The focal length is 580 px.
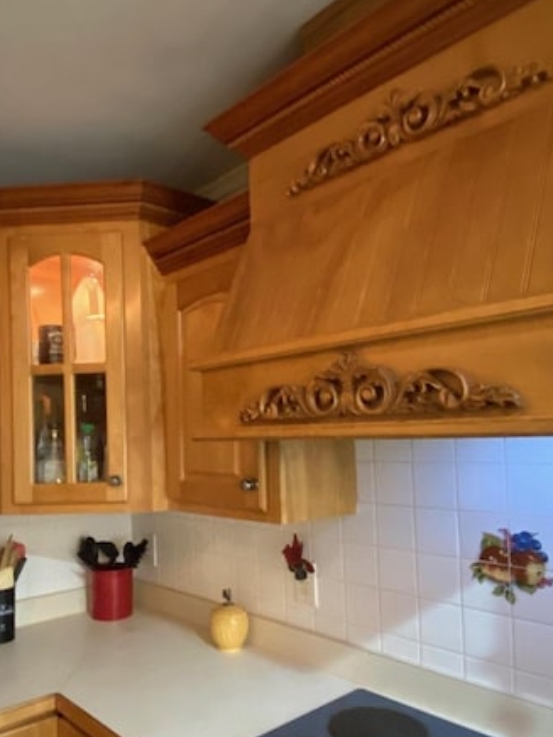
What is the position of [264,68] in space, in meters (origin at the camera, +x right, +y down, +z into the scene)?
(-0.04, -0.68, 1.42)

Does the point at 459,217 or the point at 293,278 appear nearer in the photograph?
the point at 459,217

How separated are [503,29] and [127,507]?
1.30 meters

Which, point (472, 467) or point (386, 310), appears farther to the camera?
point (472, 467)

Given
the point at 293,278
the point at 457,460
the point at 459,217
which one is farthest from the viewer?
the point at 457,460

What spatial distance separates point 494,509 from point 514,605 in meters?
0.19

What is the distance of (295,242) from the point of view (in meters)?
1.14

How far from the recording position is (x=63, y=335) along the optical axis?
1610 millimetres

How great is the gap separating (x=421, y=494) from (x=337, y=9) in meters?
1.02

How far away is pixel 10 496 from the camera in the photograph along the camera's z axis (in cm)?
153

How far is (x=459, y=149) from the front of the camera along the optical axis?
96 centimetres

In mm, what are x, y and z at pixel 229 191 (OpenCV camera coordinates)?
(-170, -564, 1952)

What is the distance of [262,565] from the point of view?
1655mm

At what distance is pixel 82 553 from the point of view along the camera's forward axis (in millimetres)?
1950

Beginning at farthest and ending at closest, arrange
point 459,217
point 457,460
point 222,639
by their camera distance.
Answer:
point 222,639 > point 457,460 > point 459,217

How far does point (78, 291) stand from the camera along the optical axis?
1.62 m

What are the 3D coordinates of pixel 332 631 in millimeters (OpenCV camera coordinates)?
(140, 696, 1468)

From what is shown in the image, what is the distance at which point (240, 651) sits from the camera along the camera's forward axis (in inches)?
62.6

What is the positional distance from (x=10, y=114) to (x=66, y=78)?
9.0 inches

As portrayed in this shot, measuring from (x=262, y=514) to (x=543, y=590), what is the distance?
22.8 inches

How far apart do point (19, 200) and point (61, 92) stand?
1.06 feet

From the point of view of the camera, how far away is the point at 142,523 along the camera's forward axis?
209 centimetres

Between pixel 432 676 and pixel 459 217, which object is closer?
pixel 459 217
